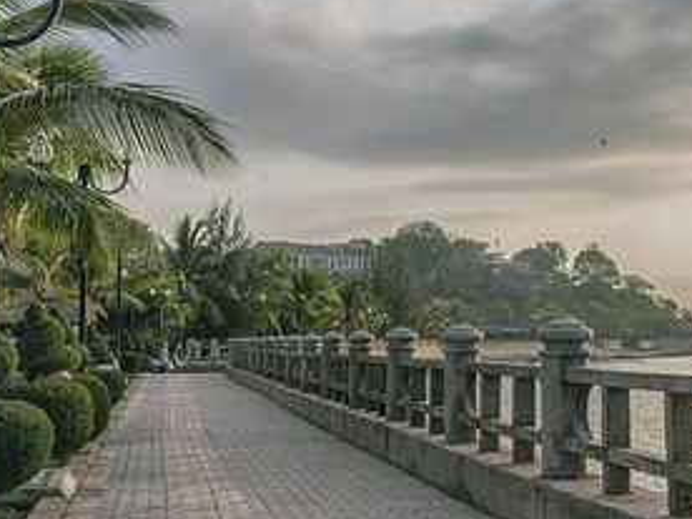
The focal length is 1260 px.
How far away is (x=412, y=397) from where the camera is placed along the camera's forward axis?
1422 cm

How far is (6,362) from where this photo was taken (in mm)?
11875

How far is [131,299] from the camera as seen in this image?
184 feet

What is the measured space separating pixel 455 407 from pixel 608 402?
3.84 metres

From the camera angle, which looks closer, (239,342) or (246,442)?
(246,442)

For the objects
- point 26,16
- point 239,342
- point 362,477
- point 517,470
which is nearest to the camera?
point 517,470

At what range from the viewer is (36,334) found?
1520 centimetres

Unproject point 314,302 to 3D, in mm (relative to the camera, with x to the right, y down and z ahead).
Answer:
(-1516, 2116, 63470)

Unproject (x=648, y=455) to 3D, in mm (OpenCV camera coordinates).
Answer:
(1791, 1164, 7384)

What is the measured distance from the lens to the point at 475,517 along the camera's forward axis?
10.0 metres

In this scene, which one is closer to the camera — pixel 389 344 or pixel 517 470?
pixel 517 470

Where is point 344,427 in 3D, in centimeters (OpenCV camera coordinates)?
(0, 229, 1736)

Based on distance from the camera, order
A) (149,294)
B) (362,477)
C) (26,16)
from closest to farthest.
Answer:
(362,477)
(26,16)
(149,294)

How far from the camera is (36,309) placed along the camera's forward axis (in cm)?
1558

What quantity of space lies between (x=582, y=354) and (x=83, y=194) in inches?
366

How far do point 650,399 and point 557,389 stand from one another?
34.9 m

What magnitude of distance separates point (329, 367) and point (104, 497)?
8178mm

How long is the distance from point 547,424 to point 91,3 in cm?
834

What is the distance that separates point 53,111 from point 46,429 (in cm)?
448

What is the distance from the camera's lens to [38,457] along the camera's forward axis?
35.1 ft

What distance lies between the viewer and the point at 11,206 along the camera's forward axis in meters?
17.5

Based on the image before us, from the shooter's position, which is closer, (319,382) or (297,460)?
(297,460)

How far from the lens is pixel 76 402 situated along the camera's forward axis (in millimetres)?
13907
